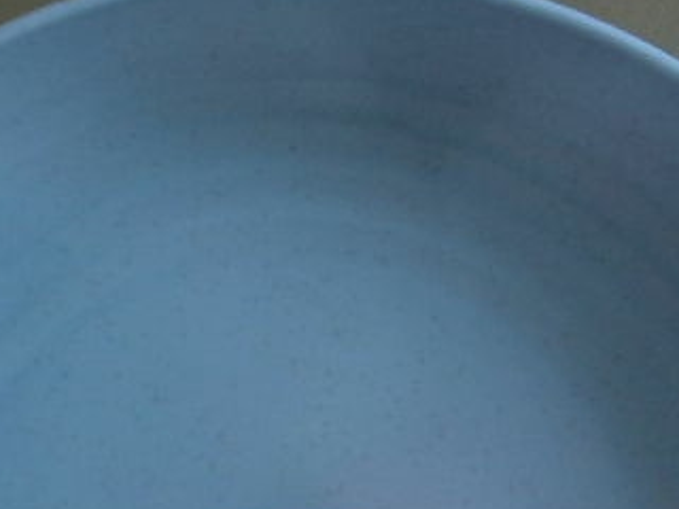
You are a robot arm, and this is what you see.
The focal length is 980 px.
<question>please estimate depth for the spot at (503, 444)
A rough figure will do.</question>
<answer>204 millimetres</answer>
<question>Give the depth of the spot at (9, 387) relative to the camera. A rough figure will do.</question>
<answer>199 millimetres</answer>
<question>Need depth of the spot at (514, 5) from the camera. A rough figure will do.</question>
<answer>178 millimetres</answer>
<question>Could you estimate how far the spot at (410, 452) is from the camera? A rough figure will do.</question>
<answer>202 millimetres</answer>
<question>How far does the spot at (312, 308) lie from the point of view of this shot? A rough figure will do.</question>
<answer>202 millimetres</answer>
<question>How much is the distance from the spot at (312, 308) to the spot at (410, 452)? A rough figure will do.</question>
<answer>35 millimetres</answer>
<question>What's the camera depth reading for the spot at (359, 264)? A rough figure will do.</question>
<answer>203 millimetres</answer>
